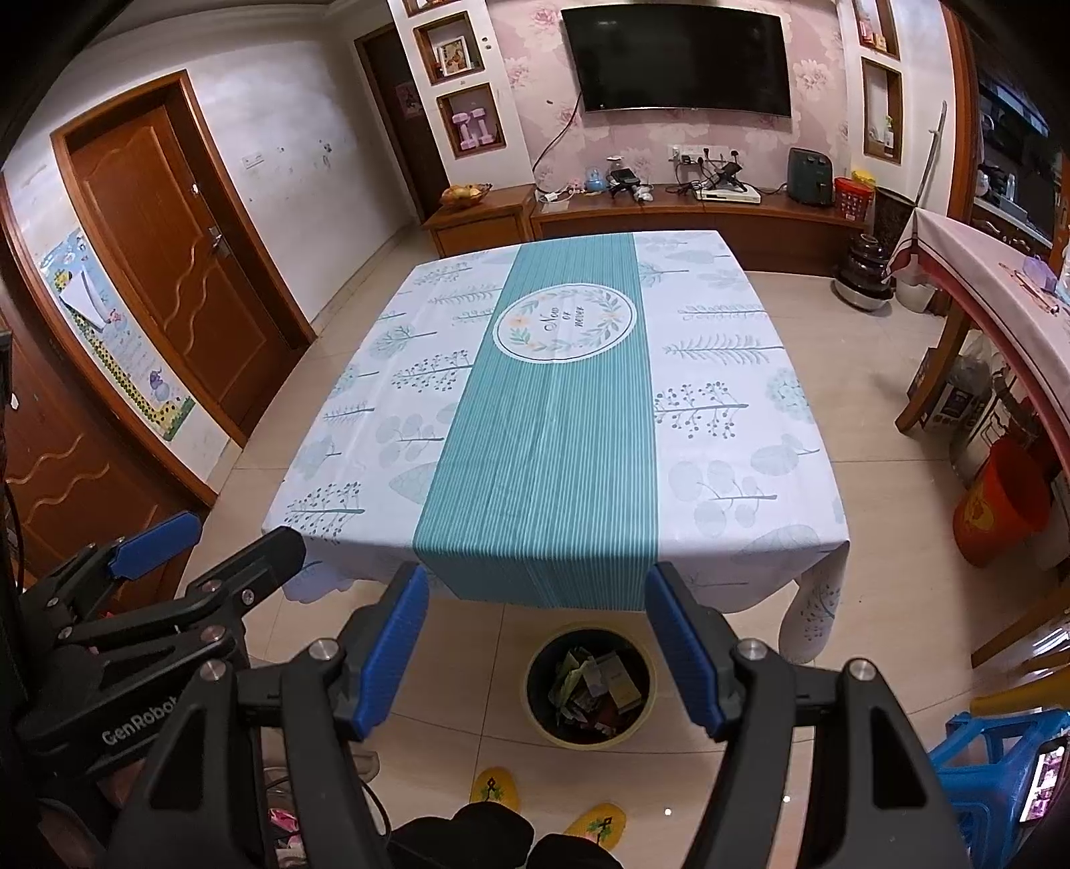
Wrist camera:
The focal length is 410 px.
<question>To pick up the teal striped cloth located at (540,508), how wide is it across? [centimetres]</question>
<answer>To fit around the teal striped cloth located at (540,508), the fingers should spread 22.2 cm.</answer>
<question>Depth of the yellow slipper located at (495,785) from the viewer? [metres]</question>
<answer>From the lens, the yellow slipper located at (495,785) is about 0.672 m away.</answer>
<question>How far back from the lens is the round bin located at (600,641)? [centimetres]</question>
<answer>Along the camera's viewing axis, the round bin located at (600,641) is 72.4 cm out.</answer>
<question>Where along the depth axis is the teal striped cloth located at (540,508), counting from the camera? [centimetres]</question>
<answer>The teal striped cloth located at (540,508) lies at roughly 37.4 cm from the camera.</answer>
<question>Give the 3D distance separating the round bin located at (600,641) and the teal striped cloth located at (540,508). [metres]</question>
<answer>Going straight from the round bin located at (600,641) to the teal striped cloth located at (540,508) covers 0.478 m.</answer>
